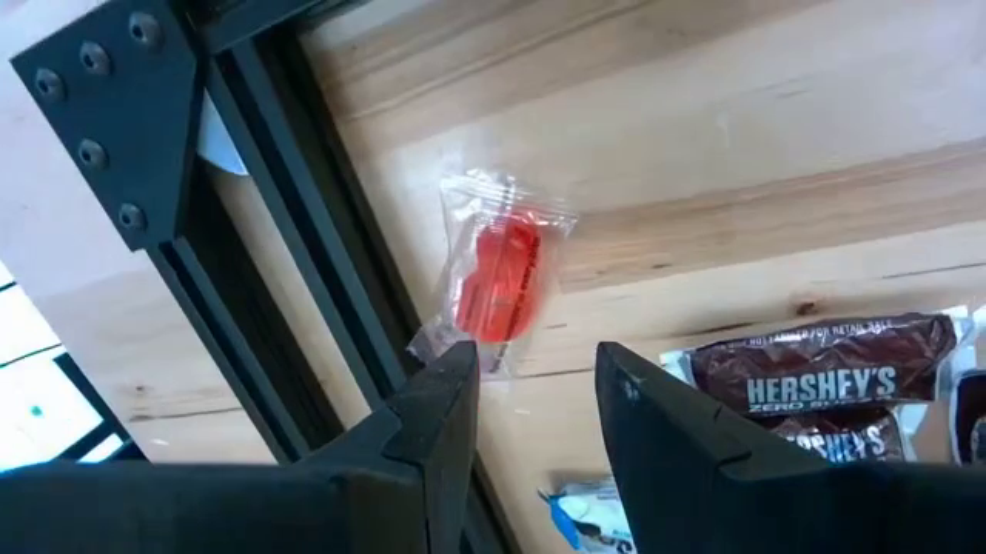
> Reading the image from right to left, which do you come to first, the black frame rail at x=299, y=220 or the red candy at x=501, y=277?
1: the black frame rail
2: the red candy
2
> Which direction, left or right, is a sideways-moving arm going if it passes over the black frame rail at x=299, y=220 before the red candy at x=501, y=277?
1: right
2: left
1
